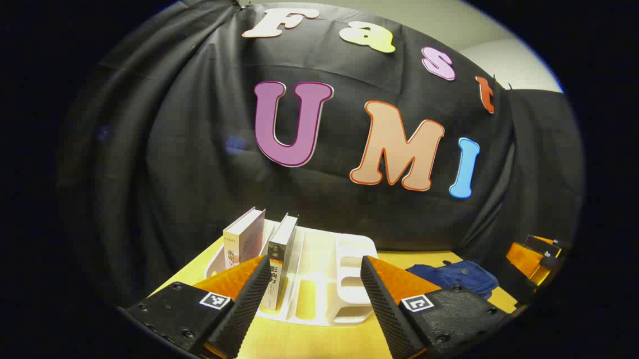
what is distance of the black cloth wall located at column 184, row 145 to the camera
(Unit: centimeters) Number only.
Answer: 45
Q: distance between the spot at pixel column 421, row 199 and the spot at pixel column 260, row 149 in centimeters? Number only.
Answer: 60
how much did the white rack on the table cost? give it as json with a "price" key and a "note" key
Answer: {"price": null, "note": "can't tell the price from the photo"}
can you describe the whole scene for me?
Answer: a gripper with black and orange fingers reaches over a yellowish tabletop, where a white rack holds a couple of upright books or boxes. behind it hangs a black cloth with big colourful letters spelling "fast umi". some dark blue fabric lies on the table off to the right.
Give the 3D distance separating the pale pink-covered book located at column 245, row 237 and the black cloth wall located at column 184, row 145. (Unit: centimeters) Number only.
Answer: 42
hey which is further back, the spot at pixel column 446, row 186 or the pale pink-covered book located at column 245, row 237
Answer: spot at pixel column 446, row 186
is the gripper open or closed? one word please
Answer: open
